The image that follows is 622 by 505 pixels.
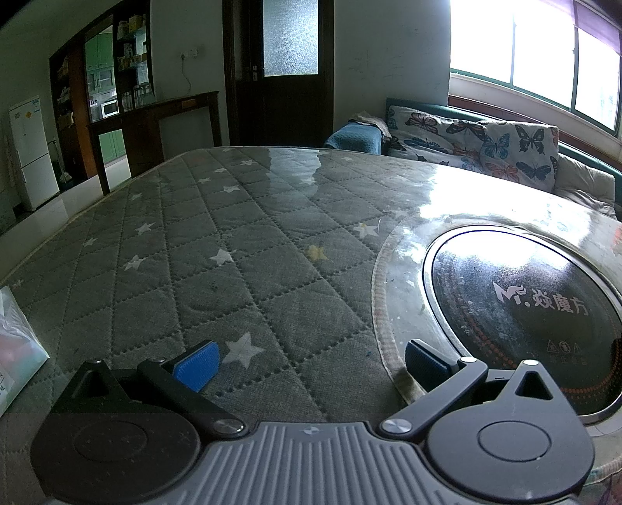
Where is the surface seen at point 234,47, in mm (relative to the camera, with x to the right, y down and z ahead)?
(-611, -1744, 1671)

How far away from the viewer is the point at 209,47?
1.655 metres

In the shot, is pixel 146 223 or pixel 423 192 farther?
pixel 423 192

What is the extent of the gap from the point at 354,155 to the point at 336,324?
0.392 meters

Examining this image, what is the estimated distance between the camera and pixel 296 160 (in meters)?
0.454

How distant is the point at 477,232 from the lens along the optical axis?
0.280 metres

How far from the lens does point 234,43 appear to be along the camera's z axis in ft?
5.373

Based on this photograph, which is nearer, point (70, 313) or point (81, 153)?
point (70, 313)

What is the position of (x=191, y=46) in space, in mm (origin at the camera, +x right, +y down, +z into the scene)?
(-995, -1857, 1659)

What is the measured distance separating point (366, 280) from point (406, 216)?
0.123 meters

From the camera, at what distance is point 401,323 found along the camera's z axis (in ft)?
0.586

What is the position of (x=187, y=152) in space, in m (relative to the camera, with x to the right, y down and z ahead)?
(-0.269, -0.258, 0.542)

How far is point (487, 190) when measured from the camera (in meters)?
0.381

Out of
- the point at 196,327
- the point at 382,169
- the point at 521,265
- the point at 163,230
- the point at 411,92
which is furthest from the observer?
the point at 411,92

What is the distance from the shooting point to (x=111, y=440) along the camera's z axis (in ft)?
0.146

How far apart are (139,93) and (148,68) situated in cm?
46.0

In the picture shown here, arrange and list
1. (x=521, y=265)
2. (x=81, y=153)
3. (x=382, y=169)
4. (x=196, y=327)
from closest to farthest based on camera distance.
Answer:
(x=196, y=327), (x=521, y=265), (x=382, y=169), (x=81, y=153)

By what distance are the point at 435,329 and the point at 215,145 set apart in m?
2.427

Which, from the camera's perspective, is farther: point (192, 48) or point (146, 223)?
point (192, 48)

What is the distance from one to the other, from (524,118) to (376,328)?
231.9 cm

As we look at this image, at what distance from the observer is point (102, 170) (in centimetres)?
165.7

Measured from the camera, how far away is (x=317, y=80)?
1795mm

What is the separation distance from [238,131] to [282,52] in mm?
797
